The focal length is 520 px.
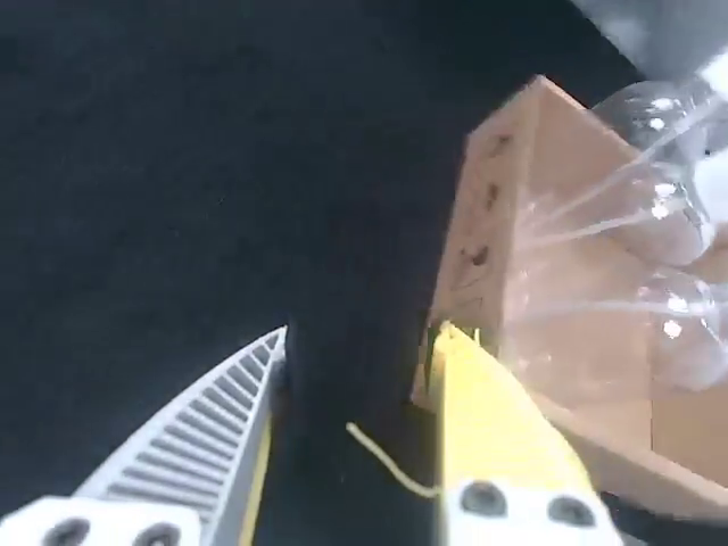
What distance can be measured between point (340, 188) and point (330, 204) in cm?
1.0

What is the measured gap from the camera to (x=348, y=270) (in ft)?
0.714

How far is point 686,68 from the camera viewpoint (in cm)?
38.5

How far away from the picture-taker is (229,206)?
20.1cm

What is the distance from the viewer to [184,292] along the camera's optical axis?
7.20 inches

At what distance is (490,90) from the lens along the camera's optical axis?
302 millimetres

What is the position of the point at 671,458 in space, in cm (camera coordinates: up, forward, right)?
(-9.7, 26.2, 16.2)

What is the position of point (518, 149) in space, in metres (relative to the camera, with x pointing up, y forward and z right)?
(0.052, 0.228, 0.073)

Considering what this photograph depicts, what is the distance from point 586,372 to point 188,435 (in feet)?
0.745

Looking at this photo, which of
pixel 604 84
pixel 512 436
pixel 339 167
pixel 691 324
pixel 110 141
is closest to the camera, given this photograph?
pixel 512 436

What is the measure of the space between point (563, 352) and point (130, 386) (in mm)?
200

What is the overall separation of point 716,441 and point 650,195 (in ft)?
0.468

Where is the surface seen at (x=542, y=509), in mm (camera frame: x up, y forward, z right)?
(-35, 76, 28)

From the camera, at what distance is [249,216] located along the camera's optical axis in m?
0.204

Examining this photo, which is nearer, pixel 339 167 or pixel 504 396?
pixel 504 396

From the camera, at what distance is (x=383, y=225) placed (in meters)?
0.234

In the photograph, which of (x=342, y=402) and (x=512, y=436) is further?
(x=342, y=402)

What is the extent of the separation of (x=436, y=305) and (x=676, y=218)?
9.6 cm

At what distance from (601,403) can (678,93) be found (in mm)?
149

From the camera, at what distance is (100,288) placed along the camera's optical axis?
171 millimetres

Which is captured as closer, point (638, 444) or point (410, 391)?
point (410, 391)

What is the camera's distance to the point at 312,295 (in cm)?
20.6

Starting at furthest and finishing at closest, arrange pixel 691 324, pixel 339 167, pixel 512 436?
1. pixel 339 167
2. pixel 691 324
3. pixel 512 436
